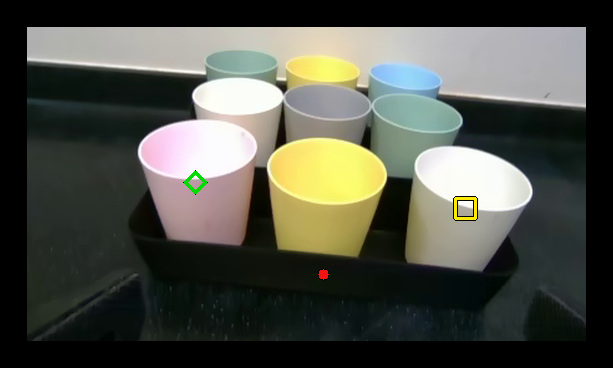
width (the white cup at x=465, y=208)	66 mm.
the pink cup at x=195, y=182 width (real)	66 mm.
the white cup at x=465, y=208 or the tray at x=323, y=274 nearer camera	The white cup.
